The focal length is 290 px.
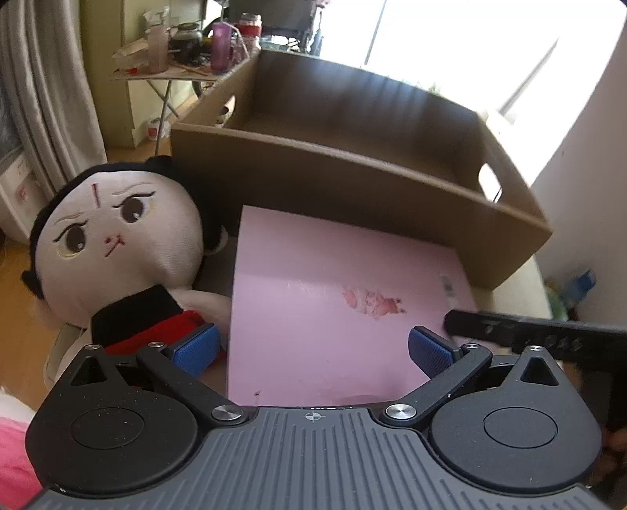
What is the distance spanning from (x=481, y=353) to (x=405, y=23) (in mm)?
2644

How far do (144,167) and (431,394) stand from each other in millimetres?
215

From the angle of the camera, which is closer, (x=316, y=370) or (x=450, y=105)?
(x=316, y=370)

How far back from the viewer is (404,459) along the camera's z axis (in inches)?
1.76

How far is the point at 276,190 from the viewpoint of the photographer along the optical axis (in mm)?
214

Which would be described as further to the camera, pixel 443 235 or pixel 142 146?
pixel 142 146

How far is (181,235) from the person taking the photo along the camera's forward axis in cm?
16.3

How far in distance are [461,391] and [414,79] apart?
2.75 metres

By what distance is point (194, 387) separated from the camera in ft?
0.23

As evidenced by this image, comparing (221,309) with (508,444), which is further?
(221,309)

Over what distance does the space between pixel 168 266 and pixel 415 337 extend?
5.36 inches

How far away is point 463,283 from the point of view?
211 millimetres

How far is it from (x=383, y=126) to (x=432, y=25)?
2.31 m

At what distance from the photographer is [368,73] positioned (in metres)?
0.33

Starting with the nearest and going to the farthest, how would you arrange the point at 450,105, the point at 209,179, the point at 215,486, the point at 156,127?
the point at 215,486 → the point at 209,179 → the point at 450,105 → the point at 156,127

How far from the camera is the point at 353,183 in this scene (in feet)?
0.67

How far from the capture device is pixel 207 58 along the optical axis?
70.8cm

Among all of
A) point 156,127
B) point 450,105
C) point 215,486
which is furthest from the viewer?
point 156,127

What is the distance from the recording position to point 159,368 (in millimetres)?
76

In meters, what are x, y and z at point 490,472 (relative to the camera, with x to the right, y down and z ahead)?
(0.033, 0.040, 0.036)

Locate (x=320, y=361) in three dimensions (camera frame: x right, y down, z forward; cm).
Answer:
(0.4, 5.0, 13.9)

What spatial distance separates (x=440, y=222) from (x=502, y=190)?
0.15 m

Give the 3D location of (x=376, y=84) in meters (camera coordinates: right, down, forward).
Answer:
(0.089, -0.242, 0.343)
